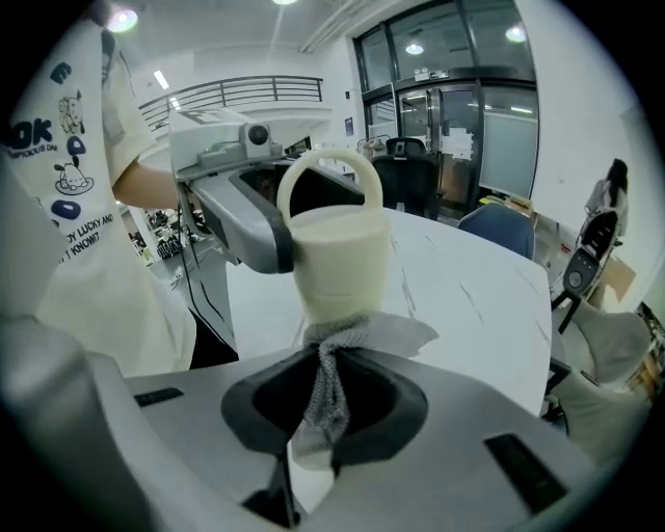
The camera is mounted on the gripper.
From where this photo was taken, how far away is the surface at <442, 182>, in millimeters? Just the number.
2365

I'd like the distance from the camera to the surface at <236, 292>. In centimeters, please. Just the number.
32.3

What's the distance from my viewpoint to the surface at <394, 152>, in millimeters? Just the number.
934

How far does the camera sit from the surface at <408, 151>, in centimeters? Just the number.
88.5

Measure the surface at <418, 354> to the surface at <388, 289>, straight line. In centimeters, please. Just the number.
13.2

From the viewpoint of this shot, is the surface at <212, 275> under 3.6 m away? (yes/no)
Yes

